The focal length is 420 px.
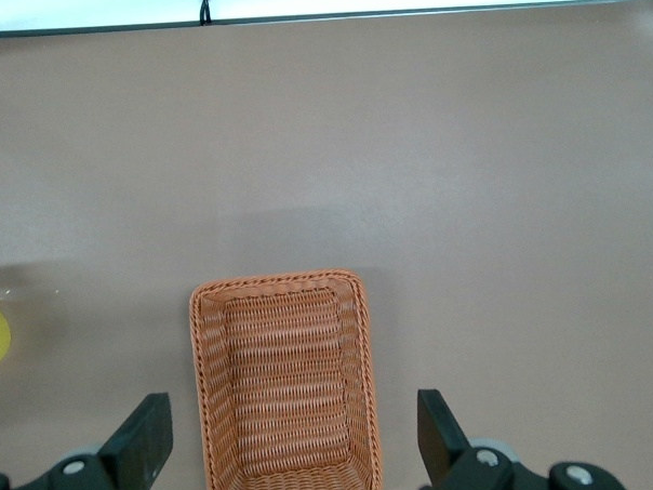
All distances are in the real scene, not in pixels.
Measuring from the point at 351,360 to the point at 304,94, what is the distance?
40.8 cm

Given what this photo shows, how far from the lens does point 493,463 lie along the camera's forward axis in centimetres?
10.1

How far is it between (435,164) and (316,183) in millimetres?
186

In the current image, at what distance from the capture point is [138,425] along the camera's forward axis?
123 mm

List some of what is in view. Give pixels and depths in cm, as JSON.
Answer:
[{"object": "empty basket", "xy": [207, 397], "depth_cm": 58.0}]

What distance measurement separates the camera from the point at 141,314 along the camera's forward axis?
2.070 feet

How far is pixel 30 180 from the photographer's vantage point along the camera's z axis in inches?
24.57

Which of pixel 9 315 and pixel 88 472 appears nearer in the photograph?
pixel 88 472

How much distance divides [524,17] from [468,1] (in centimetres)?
9.3

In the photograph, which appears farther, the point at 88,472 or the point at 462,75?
the point at 462,75

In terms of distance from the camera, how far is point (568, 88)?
65.6 centimetres

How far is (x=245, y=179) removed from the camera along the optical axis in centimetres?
63.8

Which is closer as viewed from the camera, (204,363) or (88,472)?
(88,472)

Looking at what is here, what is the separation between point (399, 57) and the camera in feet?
2.121

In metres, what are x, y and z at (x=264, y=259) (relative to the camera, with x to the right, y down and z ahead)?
(-0.095, 0.021, 0.639)

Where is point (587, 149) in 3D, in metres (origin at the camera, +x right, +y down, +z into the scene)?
(0.411, -0.150, 0.658)

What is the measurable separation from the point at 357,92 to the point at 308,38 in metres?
0.112

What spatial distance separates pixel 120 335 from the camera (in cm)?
62.9
